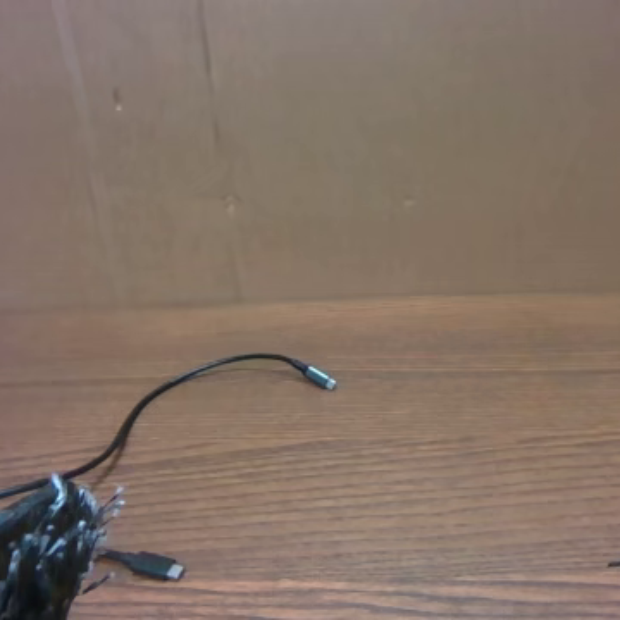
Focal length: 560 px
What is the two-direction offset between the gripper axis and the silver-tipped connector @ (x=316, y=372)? 2.2 inches left, 7.0 inches down.
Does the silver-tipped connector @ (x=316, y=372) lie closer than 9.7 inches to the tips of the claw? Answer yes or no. No.
